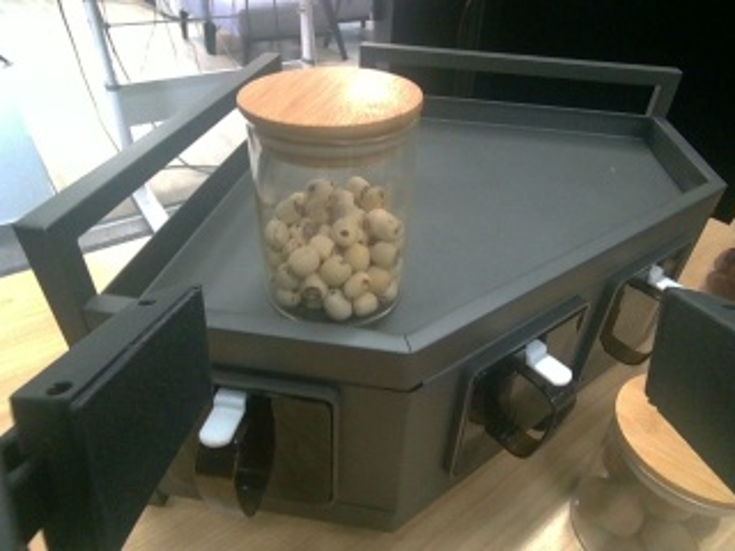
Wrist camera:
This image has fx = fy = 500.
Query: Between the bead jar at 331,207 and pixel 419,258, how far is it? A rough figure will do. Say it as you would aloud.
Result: Eight centimetres.
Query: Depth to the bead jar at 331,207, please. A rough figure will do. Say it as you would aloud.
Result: Seventeen centimetres.
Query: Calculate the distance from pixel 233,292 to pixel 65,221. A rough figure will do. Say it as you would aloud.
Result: Seven centimetres.
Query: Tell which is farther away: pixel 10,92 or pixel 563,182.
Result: Pixel 10,92.
